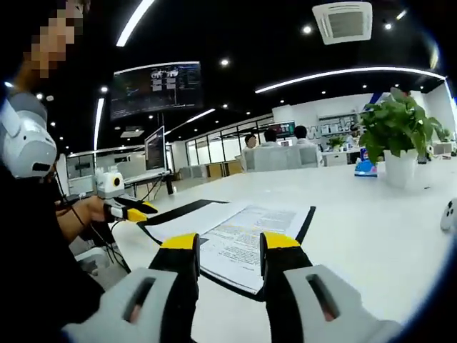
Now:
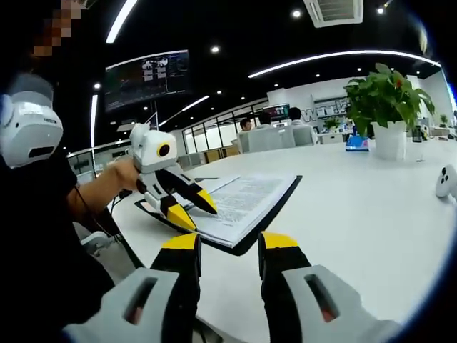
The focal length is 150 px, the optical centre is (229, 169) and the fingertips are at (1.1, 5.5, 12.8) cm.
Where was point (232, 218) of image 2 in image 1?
[252, 260]
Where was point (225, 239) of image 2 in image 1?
[246, 285]
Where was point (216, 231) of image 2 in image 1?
[234, 273]
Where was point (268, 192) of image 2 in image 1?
[284, 227]
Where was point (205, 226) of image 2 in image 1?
[219, 265]
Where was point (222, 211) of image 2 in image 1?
[239, 250]
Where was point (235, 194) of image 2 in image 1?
[250, 229]
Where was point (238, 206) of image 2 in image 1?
[255, 245]
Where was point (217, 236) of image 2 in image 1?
[237, 281]
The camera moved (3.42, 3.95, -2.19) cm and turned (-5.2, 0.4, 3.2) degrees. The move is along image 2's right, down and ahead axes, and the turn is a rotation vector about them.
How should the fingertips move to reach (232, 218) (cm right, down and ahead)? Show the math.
Match in image 1: (252, 260)
Lens distortion: too large to triangulate
Depth ≈ 24.1 cm
Right of the camera ≈ 0.6 cm
Down from the camera ≈ 8.1 cm
Offset = (right, down, depth) − fingertips = (0.6, 8.1, 24.1) − (1.1, 5.5, 12.8) = (-0.5, 2.6, 11.3) cm
Between the fingers? no
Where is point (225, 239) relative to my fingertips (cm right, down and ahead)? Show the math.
Match in image 1: (246, 285)
Lens distortion: too large to triangulate
Depth ≈ 18.6 cm
Right of the camera ≈ -0.5 cm
Down from the camera ≈ 9.3 cm
Offset = (right, down, depth) − fingertips = (-0.5, 9.3, 18.6) − (1.1, 5.5, 12.8) = (-1.6, 3.8, 5.8) cm
Between the fingers? no
